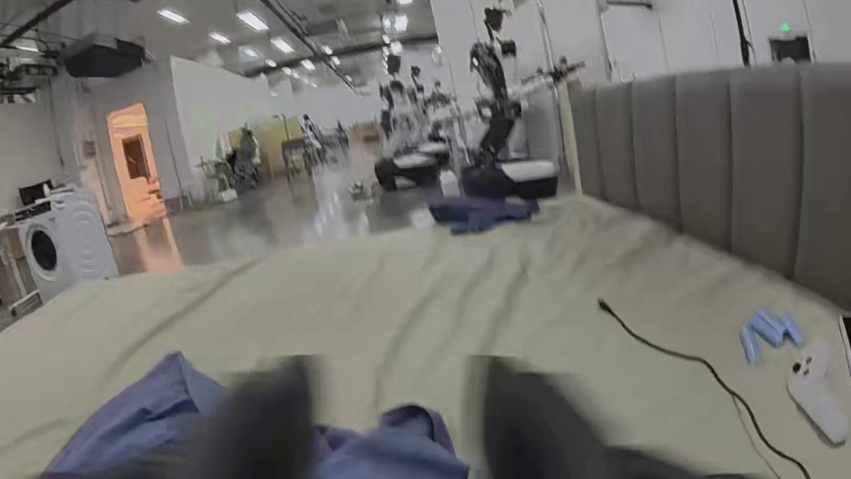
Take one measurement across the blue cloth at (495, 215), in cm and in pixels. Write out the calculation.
Real size ≈ 30.8 cm
Opposite edges: (432, 215), (531, 215)
Apparent size = 531 − 432 = 99 px
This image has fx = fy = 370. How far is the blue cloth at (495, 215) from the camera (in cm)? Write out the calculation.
Distance from the camera = focal length × real size / apparent size = 370 × 30.8 / 99 = 115.1 cm
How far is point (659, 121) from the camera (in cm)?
70.5
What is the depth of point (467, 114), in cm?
418.9
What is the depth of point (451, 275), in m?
0.773
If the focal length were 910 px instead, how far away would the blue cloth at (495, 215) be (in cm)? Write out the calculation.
Distance from the camera = focal length × real size / apparent size = 910 × 30.8 / 99 = 283.1 cm
